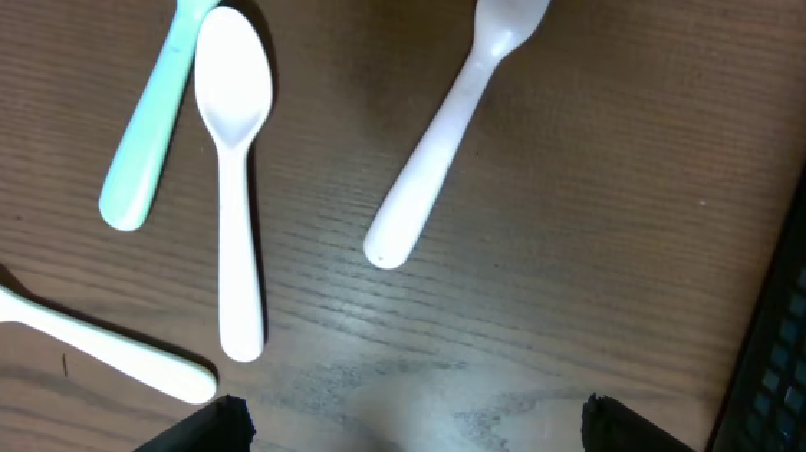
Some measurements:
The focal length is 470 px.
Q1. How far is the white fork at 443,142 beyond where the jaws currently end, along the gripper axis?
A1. 13.4 centimeters

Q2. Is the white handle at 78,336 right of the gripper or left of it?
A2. left

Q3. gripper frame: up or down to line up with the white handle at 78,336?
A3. down

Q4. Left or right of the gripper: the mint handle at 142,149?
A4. left

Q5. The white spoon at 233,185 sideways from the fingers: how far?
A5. 7.9 centimeters left

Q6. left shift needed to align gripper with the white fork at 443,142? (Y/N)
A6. N

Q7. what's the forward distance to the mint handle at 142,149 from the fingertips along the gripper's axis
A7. 13.4 centimeters

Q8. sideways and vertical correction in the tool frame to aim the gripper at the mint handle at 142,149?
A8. 11.9 centimeters left, 2.5 centimeters up

